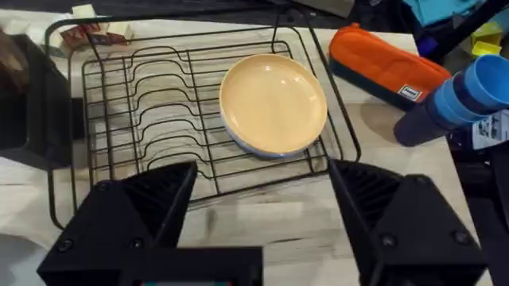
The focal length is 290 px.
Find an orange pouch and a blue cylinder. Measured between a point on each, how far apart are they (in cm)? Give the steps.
Orange pouch: at (386, 63), depth ~ 51.7 cm
Blue cylinder: at (457, 98), depth ~ 39.9 cm
Offset across the image ~ 9.2 cm
Depth offset = 51.7 - 39.9 = 11.8 cm
Total distance = sqrt(offset across the image**2 + depth offset**2) = sqrt(9.2**2 + 11.8**2) = 15.0 cm
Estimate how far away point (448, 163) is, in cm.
54.8
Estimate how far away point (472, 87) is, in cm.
38.1
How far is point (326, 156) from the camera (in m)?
0.508
